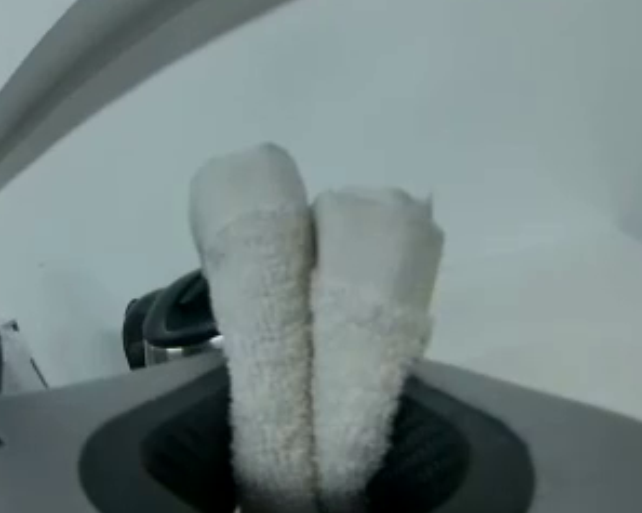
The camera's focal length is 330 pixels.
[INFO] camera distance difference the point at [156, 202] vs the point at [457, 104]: 26.2 cm
